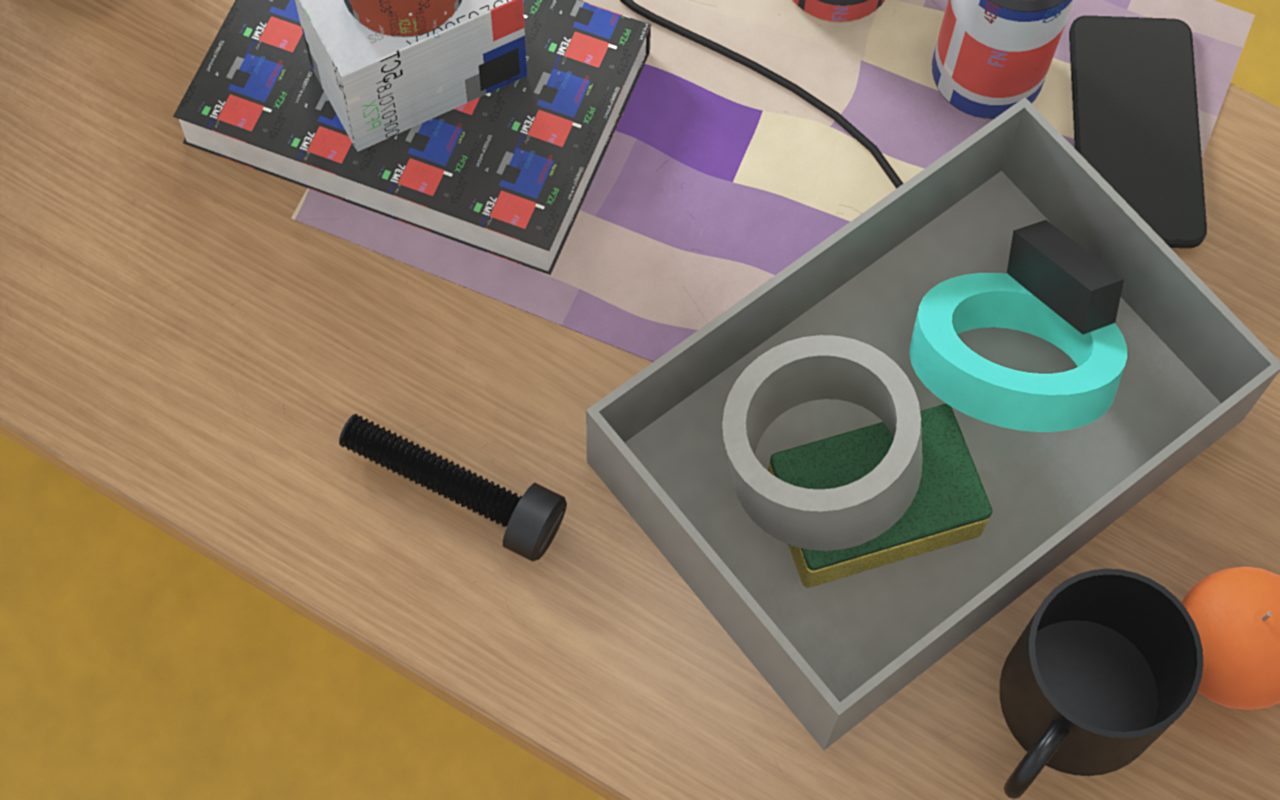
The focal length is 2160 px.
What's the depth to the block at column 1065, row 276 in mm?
Approximately 1142 mm.
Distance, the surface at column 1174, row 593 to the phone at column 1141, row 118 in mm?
Approximately 283 mm.
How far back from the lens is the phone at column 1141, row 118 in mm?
Approximately 1244 mm.
